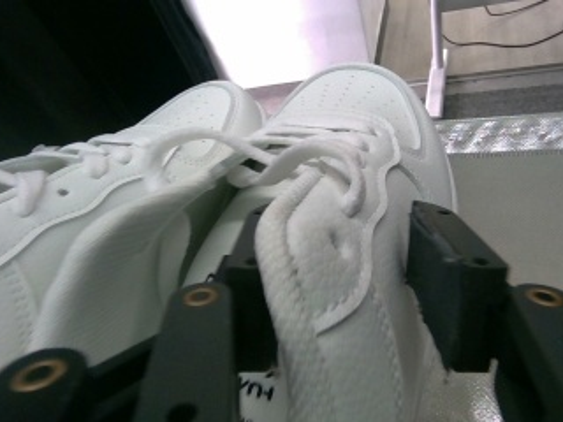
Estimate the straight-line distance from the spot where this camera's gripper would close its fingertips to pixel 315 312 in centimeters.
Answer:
4.6

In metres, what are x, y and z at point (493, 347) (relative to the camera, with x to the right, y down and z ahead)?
(0.041, 0.027, 0.070)

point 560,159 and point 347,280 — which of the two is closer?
point 347,280

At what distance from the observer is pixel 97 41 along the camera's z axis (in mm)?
1453

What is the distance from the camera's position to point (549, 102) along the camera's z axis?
1280 millimetres

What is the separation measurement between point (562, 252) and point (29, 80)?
4.977 ft

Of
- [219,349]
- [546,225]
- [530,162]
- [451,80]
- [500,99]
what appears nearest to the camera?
[219,349]

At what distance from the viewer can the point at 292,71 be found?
68.38 inches

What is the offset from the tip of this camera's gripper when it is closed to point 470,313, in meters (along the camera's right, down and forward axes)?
(0.017, 0.011, -0.042)

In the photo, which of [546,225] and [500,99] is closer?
[546,225]

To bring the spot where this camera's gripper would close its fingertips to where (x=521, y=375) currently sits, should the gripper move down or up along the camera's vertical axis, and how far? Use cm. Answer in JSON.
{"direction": "down", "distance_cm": 1.9}

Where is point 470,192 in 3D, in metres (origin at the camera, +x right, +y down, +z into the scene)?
(0.098, -0.010, 0.189)

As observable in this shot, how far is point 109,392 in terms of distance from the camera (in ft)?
0.215

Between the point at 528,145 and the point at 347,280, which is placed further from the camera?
the point at 528,145

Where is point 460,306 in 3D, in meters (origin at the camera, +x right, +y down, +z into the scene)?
(0.034, 0.018, 0.069)

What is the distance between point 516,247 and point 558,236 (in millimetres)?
19

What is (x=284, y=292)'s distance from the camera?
6.8cm

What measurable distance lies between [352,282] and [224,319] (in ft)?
0.086

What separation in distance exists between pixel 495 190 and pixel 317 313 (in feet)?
0.517

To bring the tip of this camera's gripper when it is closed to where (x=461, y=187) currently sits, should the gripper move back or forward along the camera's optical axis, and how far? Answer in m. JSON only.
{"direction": "forward", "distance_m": 0.082}

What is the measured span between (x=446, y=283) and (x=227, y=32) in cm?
177.9

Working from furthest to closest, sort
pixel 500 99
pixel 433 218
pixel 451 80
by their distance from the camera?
pixel 451 80 > pixel 500 99 > pixel 433 218

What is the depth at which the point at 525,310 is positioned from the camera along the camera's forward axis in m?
0.062

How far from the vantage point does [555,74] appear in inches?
53.50

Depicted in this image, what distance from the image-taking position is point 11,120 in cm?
123.7

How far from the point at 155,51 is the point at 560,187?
155.7 cm

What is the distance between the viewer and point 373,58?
169.4 cm
